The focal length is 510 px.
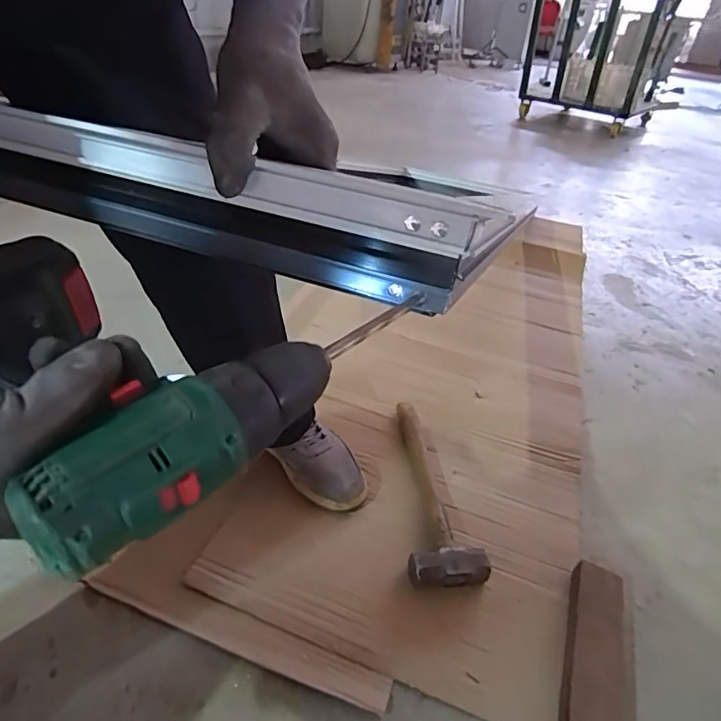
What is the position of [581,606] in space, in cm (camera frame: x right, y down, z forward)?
(27.8, 30.9, 63.7)

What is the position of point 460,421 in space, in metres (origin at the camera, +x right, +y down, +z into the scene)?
(0.189, 0.116, 0.958)

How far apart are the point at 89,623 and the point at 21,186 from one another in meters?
0.50

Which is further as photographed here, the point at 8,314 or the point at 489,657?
the point at 489,657

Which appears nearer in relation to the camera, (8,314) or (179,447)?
(179,447)

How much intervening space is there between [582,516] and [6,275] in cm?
81.4

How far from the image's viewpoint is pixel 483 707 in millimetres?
571

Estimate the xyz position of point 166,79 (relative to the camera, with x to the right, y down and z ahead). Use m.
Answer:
(-0.156, -0.226, 0.408)

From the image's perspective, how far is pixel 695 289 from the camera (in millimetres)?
1566

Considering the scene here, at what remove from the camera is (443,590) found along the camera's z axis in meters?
0.68

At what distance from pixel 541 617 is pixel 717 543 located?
1.181 feet

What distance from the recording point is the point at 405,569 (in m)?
0.69

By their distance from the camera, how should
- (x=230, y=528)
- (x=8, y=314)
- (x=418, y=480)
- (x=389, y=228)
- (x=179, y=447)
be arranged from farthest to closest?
(x=418, y=480)
(x=230, y=528)
(x=389, y=228)
(x=8, y=314)
(x=179, y=447)

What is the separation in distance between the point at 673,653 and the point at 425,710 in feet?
1.08

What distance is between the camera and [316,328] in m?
1.20

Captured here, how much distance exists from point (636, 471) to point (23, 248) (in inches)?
37.82

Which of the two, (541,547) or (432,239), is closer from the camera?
(432,239)

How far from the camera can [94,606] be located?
0.63 m

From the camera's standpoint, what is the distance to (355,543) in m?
0.72

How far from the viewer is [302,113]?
0.35m

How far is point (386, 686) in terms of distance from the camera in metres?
0.58

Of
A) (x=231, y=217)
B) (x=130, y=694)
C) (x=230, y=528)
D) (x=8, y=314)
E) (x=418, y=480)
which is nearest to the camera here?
(x=8, y=314)

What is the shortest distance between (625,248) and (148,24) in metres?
1.78
